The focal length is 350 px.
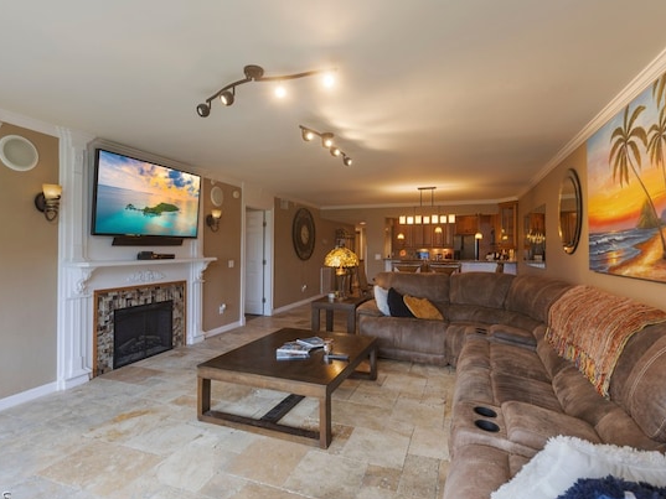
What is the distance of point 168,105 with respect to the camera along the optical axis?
270 cm

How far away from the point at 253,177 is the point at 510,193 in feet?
16.4

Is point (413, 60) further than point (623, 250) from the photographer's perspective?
No

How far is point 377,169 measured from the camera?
15.8 feet

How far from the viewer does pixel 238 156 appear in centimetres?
420

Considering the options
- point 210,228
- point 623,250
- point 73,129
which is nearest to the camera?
point 623,250

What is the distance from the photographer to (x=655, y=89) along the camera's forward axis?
217 cm

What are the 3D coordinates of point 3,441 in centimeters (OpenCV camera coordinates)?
(-225, 131, 235)

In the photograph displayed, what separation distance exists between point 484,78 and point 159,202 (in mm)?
3490

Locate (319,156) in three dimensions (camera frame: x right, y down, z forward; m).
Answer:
(-0.17, -1.10, 4.16)

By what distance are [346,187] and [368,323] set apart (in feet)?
9.16

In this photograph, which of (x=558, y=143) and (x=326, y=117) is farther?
(x=558, y=143)

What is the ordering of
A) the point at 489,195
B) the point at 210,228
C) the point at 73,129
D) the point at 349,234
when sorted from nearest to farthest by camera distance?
the point at 73,129
the point at 210,228
the point at 489,195
the point at 349,234

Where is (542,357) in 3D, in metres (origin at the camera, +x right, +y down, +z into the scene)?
(1.64, 0.84, 2.86)

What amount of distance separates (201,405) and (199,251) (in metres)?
2.69

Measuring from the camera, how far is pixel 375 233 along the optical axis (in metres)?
8.85

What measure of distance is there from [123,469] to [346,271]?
360 cm

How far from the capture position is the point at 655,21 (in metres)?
1.76

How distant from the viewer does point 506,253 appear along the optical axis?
7839 millimetres

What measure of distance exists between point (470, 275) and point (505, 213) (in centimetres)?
379

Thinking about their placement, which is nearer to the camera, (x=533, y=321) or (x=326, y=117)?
(x=326, y=117)

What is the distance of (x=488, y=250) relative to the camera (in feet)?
29.9

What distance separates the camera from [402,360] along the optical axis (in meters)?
4.15
